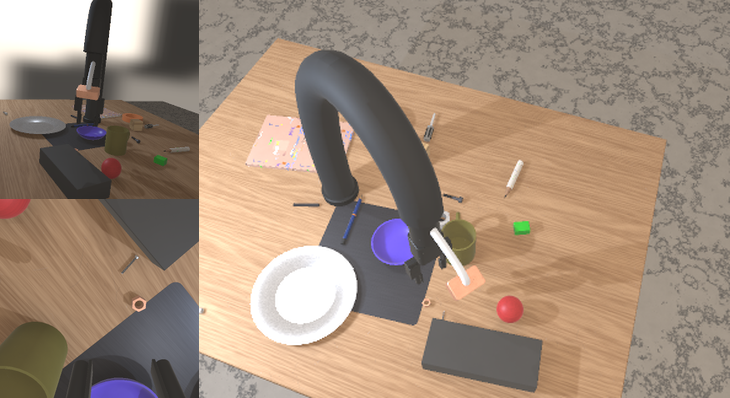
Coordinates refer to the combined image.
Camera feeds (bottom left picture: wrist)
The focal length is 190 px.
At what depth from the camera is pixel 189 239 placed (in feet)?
0.51

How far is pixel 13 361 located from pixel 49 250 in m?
0.12

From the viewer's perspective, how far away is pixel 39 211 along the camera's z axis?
19.6 centimetres

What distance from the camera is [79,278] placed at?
219 mm

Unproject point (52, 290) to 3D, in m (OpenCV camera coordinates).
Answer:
(-0.056, -0.010, 0.225)

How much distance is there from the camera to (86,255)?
0.21m

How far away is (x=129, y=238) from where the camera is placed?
0.663 ft

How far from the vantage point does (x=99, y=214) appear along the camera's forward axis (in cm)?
19.5

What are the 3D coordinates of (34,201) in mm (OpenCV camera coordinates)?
(-66, -99, 193)

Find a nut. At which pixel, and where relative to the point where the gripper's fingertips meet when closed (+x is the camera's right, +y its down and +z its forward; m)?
(141, 306), offset (0.034, -0.042, 0.082)

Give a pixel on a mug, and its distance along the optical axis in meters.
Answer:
(26,356), 0.179 meters

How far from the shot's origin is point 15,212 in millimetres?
166

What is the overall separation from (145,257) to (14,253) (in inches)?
5.79

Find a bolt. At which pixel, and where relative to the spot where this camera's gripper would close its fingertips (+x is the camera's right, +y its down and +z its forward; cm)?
[130, 264], offset (1.8, -9.0, 6.7)

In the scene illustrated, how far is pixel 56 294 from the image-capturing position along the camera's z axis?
22.7 centimetres

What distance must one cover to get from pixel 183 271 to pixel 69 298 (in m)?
0.14
